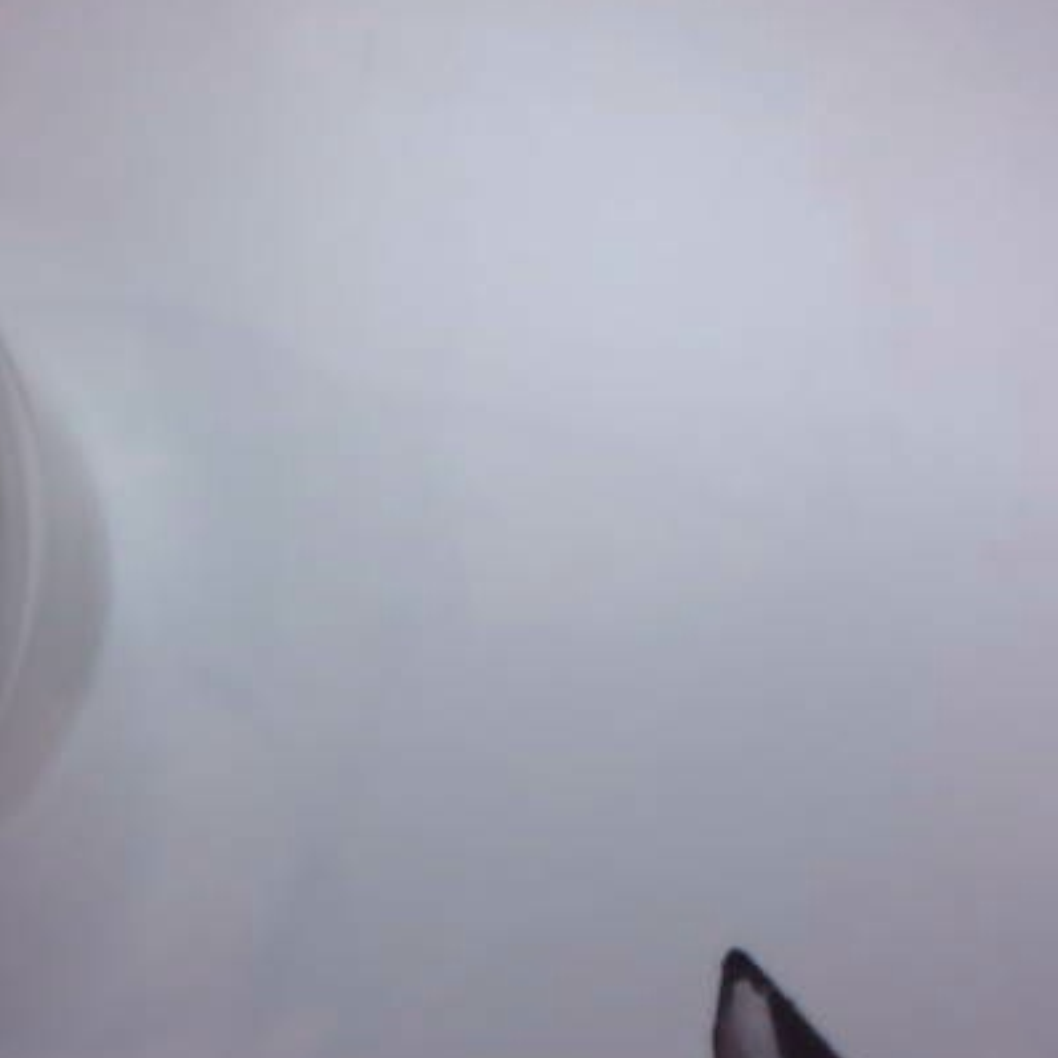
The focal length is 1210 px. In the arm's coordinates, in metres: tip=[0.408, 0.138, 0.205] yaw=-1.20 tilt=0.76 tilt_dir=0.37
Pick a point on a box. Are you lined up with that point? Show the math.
Box: pixel (41, 527)
Where the gripper would land if lowered straight down: (404, 809)
Error right in the picture ≈ -0.083 m
Error up in the picture ≈ 0.060 m
Picture right, in the arm's axes = (cos(yaw), sin(yaw)) = (cos(-1.20), sin(-1.20)) = (0.362, -0.932)
Picture up, in the arm's axes = (-sin(yaw), cos(yaw)) = (0.932, 0.362)
Move = error right · picture right + error up · picture up = -0.083 · (0.362, -0.932) + 0.060 · (0.932, 0.362) = (0.026, 0.099) m
New position = tip + move = (0.408, 0.138) + (0.026, 0.099) = (0.434, 0.237) m
Distance to move = √(0.026² + 0.099²) = 0.102 m
Lined up (within 0.02 m)? 0.102 ≥ 0.02, so no
